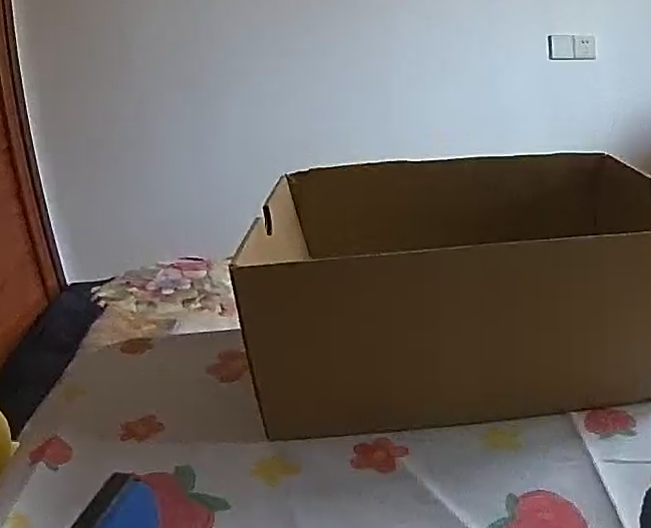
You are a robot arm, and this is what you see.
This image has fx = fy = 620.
**Please tell me whether pixel (184, 463) or pixel (491, 20) is farther from the camera.
(A) pixel (184, 463)
(B) pixel (491, 20)**
B

**How much more depth does pixel (54, 350) have than pixel (530, 453)?
(A) 45.5cm
(B) 64.8cm**
B

**From where this photo was taken, how far away is pixel (550, 62)?
(A) 584.1cm
(B) 192.5cm
(C) 335.3cm**
B

**Is pixel (504, 477) less than 70cm out from the lens?
(A) No
(B) Yes**
B

**What's the distance from my viewpoint to pixel (462, 111)?
(A) 328.1cm
(B) 200.8cm
(C) 122.8cm
(D) 75.2cm**
B

**Distance from pixel (462, 111) to pixel (550, 62)?
(A) 66.1cm
(B) 124.4cm
(C) 35.1cm
(D) 234.2cm**
C

**I'd like to know the distance between pixel (491, 20) and pixel (184, 463).
(A) 279.9cm
(B) 189.0cm**
B

